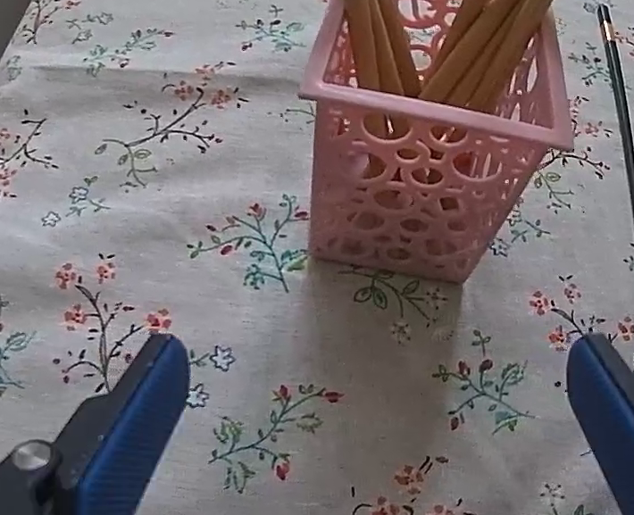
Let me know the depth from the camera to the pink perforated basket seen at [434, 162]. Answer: 16.1 cm.
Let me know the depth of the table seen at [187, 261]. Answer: 22.5 cm.
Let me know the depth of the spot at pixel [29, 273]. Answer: 21.3 cm.
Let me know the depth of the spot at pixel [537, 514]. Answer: 18.1 cm.
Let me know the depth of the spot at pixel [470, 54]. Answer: 17.7 cm.
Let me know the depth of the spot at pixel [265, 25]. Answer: 28.7 cm.
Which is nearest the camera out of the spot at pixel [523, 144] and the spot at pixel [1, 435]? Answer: The spot at pixel [523, 144].
